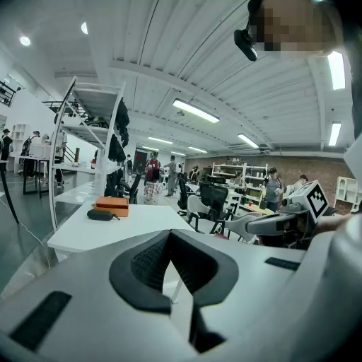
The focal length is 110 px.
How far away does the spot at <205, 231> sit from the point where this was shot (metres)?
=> 1.351 m
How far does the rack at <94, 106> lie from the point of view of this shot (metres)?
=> 1.002 m
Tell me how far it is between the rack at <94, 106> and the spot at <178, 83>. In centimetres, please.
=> 156.0 cm
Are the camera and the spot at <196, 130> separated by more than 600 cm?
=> Nope
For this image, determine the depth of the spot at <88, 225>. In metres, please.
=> 0.450 m
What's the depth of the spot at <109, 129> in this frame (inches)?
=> 33.0 in
